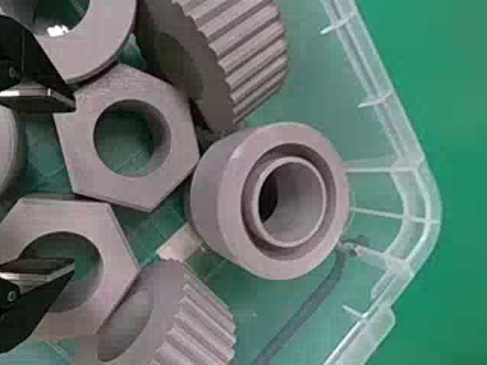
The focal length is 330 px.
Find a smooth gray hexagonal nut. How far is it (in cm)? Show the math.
Location: (125, 90)
Edge pixels: (111, 70), (146, 210)
Size in the image = sqrt((146 - 111)^2 + (210 - 70)^2) = 144 px
Physical size: about 9.1 cm
Distance from the camera = focal length * physical size / size in the image = 330 * 9.1 / 144 = 20.9 cm
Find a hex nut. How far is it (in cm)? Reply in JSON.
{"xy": [44, 215], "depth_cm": 19.3}
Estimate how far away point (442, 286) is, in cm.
44.3
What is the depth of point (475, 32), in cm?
45.0
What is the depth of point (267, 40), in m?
0.185
